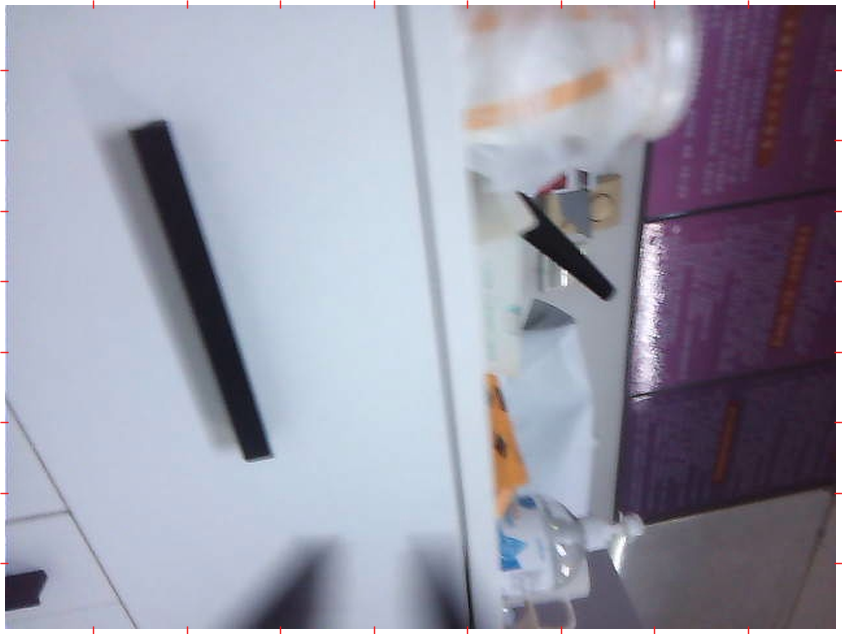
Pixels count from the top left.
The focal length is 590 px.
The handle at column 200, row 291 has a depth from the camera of 23.3 cm.
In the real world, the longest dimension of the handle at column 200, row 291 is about 15.0 cm.
